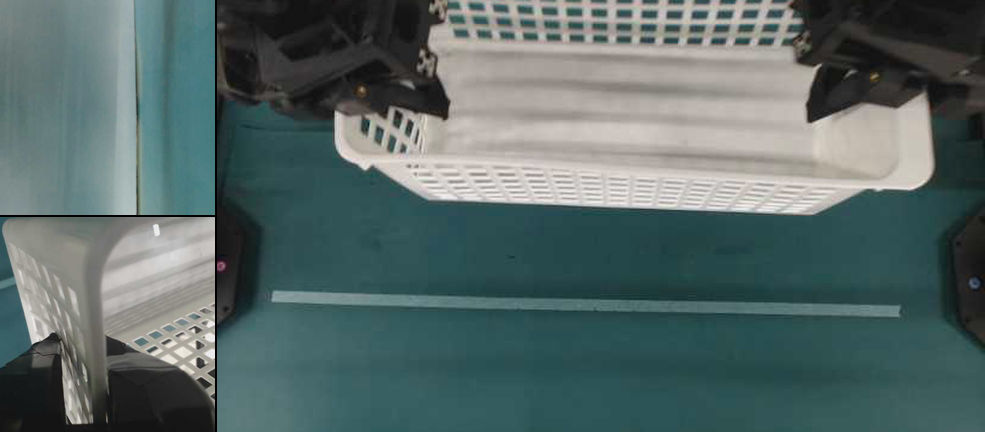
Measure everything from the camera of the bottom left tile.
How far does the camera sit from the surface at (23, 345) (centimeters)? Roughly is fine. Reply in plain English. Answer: The depth of the surface at (23, 345) is 53 centimeters.
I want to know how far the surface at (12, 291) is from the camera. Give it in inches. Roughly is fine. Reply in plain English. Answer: From where the picture was taken, the surface at (12, 291) is about 19 inches away.
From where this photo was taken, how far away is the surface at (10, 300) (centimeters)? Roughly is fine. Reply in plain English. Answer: The surface at (10, 300) is at a depth of 49 centimeters.
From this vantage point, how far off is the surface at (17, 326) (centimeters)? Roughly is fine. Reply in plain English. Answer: The surface at (17, 326) appears at a camera distance of 51 centimeters.
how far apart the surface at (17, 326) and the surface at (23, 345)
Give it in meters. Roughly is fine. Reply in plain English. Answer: The direct distance between the surface at (17, 326) and the surface at (23, 345) works out to 0.04 meters.
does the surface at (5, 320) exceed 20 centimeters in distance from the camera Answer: Yes.
